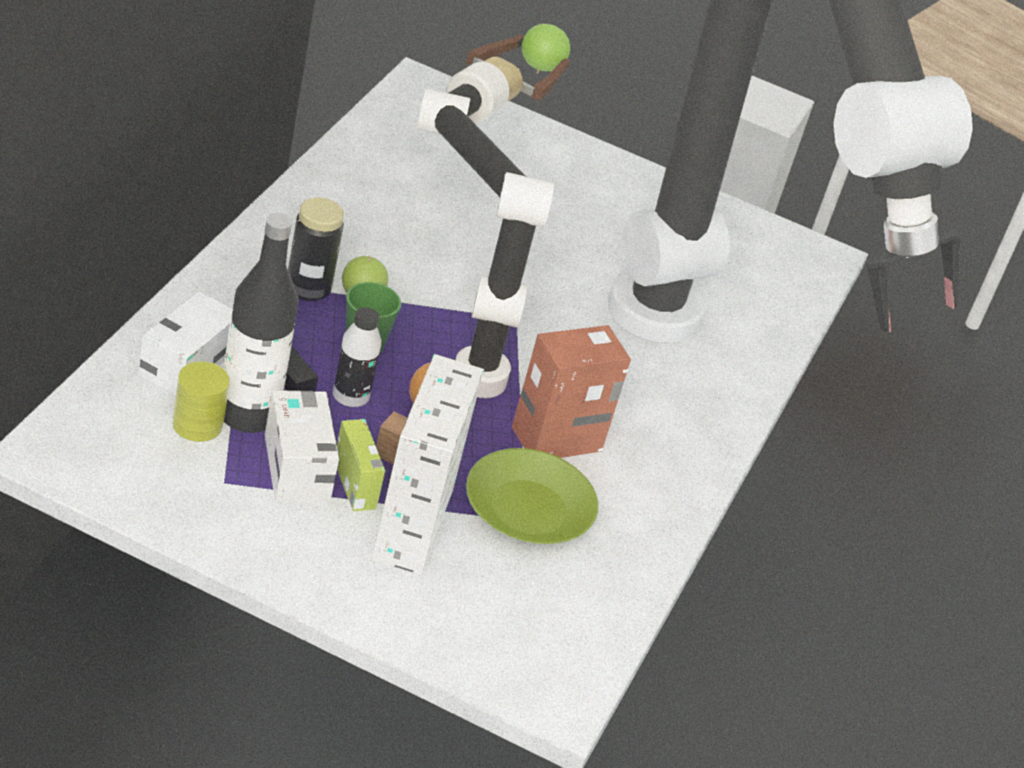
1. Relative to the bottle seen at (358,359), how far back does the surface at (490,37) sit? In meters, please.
about 2.08 metres
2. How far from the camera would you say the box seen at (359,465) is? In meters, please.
about 2.45 metres
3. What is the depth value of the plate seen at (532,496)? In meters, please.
about 2.56 metres
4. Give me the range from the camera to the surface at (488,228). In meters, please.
about 2.97 metres
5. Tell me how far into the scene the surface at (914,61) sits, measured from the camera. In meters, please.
about 2.25 metres
